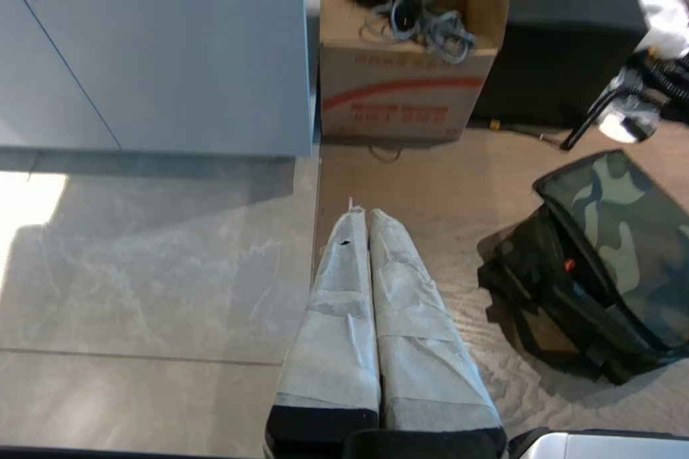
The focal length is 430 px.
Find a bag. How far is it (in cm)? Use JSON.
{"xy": [610, 262], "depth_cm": 62.3}
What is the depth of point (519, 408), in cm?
68.5
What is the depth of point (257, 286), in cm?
76.7
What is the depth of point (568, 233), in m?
0.642
